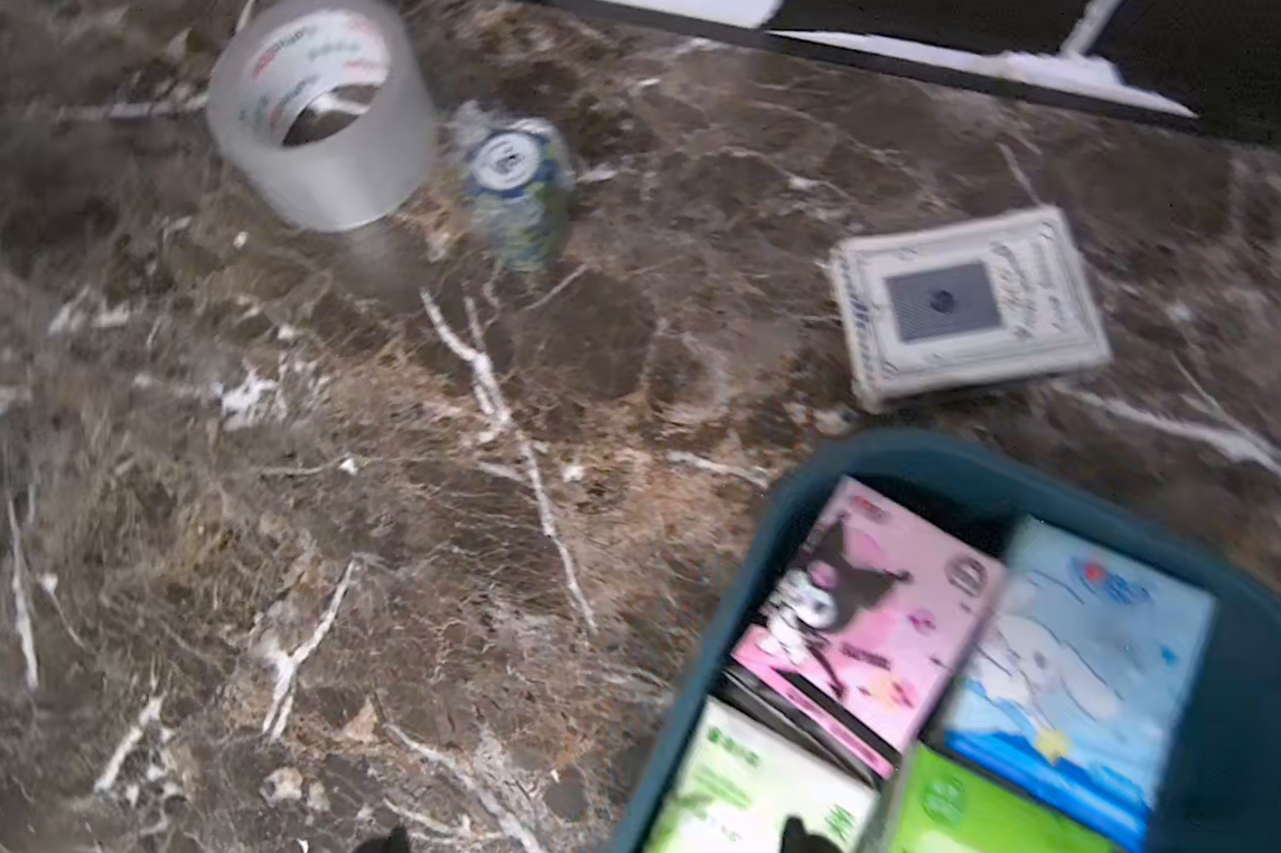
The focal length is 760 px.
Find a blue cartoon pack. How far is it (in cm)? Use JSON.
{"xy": [1060, 708], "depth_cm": 21.3}
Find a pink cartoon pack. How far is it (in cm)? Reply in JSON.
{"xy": [844, 661], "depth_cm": 22.5}
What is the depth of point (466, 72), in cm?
40.0
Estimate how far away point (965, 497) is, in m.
0.25
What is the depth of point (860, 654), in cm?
22.5
